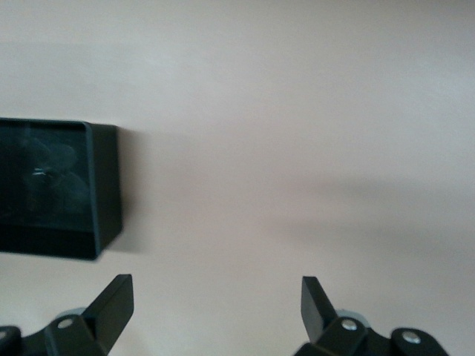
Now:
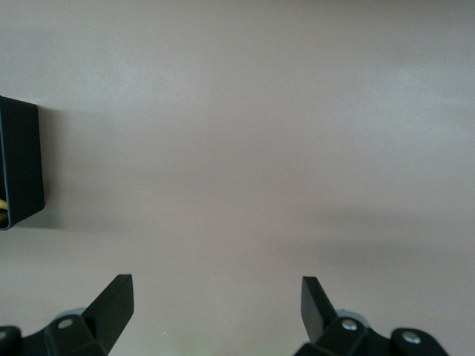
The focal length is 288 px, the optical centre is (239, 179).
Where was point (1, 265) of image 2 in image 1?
[82, 285]
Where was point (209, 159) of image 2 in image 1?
[301, 182]
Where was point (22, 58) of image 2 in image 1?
[102, 76]
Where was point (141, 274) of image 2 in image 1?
[222, 300]
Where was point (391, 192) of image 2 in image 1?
out of view
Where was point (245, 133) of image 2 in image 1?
[343, 153]
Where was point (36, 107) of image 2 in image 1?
[116, 128]
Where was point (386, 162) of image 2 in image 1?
out of view
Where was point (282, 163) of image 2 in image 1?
[384, 187]
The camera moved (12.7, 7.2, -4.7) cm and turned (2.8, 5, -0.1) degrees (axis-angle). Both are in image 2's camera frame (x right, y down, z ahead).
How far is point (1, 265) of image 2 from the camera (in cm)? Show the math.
In image 1: (82, 285)
Lens distortion: small
Corrected for the turn = (82, 285) rotated by (-2.8, -5, 0.1) degrees = (44, 307)
Shift in x = 44 - 1 = 43 px
Pixels from centre = 44 - 239 = -195 px
Depth = (focal length × move right - pixels from centre × move ahead) / shift = (288 × 12.7 - (-195) × (-4.7)) / 43 = (3657.6 - 916.5) / 43 = 2741.1 / 43 = 63.7 cm
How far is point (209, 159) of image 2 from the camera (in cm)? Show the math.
In image 1: (301, 182)
Lens distortion: small
Corrected for the turn = (301, 182) rotated by (-2.8, -5, 0.1) degrees = (275, 196)
Shift in x = 275 - 209 = 66 px
Pixels from centre = 275 - 239 = 36 px
Depth = (focal length × move right - pixels from centre × move ahead) / shift = (288 × 12.7 - 36 × (-4.7)) / 66 = (3657.6 - (-169.2)) / 66 = 3826.8 / 66 = 58.0 cm
